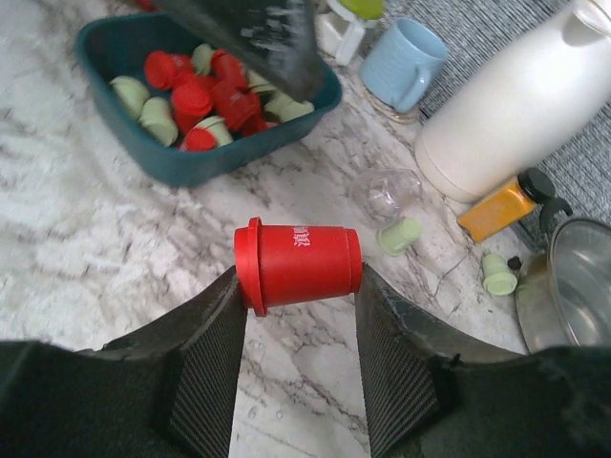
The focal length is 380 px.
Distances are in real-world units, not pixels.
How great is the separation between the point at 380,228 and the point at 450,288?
108mm

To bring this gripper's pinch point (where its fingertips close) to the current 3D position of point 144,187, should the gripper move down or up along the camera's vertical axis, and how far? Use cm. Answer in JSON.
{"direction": "up", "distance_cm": 5.7}

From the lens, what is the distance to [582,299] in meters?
0.507

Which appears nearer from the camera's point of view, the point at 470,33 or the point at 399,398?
the point at 399,398

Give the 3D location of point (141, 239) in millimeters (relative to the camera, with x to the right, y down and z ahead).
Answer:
(-139, 7, 312)

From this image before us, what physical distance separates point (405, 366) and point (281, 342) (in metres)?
0.260

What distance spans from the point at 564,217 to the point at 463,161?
15.3cm

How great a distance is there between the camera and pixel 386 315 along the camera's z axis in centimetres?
9.4

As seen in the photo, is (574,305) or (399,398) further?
(574,305)

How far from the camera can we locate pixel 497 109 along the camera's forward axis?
0.414m

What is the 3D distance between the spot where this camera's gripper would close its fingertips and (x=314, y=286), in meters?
0.020

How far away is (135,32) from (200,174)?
0.500 ft

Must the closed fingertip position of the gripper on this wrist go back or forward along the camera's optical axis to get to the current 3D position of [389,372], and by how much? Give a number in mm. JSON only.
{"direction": "back", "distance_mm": 61}

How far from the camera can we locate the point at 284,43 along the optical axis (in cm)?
12.0

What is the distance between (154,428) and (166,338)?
21mm

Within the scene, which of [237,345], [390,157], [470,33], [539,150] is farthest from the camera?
[470,33]

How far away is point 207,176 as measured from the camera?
350mm

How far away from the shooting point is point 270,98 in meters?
0.414

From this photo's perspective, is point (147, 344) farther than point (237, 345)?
No

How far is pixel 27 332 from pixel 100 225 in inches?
3.65

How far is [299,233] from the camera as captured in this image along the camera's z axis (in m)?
0.134

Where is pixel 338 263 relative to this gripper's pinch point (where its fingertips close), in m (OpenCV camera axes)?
(0.016, -0.007, -0.019)

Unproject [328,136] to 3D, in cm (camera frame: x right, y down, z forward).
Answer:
(2.7, -11.8, 47.1)

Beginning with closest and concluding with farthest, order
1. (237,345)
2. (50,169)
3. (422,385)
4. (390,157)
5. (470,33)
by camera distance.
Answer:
(422,385)
(237,345)
(50,169)
(390,157)
(470,33)

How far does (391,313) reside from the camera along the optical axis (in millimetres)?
94

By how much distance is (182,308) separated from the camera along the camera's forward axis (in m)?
0.099

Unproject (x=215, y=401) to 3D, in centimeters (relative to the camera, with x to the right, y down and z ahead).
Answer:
(-2.3, 4.2, 9.2)
